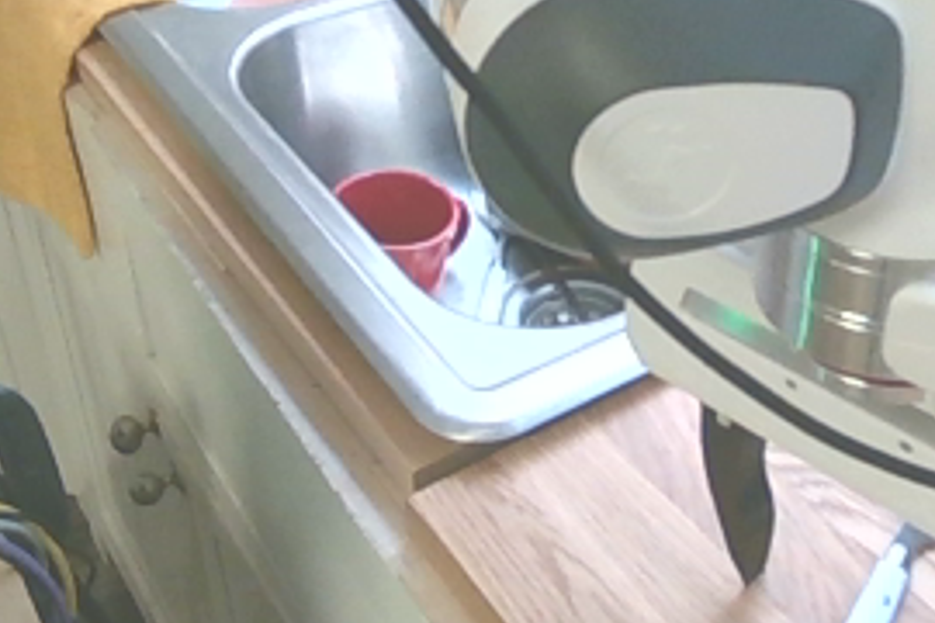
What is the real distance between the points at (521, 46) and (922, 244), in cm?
13.1
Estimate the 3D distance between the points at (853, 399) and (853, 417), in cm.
0.7
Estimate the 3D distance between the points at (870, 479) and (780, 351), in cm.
5.1
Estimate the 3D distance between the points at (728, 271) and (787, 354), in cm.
3.5
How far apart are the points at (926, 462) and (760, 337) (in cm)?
6.9
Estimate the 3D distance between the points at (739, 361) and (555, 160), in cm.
18.0
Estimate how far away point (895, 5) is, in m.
0.334
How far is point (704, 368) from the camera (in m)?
0.499
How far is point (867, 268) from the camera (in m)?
0.387
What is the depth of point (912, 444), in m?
0.439
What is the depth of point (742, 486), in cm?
52.6
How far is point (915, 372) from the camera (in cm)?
39.6
